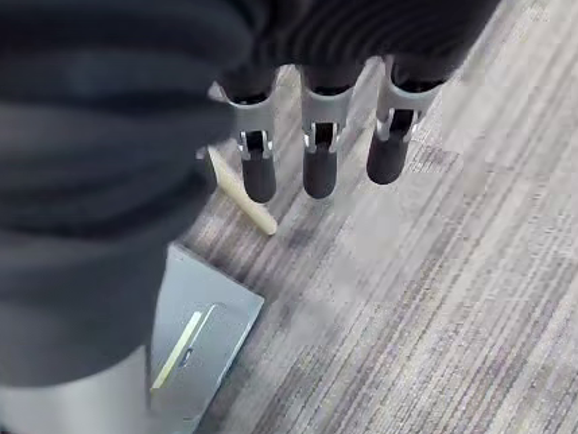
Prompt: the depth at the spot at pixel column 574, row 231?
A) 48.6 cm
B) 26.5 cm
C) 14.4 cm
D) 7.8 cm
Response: A

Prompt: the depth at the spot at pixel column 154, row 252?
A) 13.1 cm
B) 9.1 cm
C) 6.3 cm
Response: C

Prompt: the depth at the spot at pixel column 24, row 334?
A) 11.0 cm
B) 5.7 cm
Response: B

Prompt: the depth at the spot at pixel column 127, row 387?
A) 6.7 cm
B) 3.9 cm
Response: A

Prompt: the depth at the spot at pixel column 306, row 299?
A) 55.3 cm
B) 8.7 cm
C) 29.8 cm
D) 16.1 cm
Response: A

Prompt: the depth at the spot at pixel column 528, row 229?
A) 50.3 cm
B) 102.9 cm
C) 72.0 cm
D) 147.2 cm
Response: A

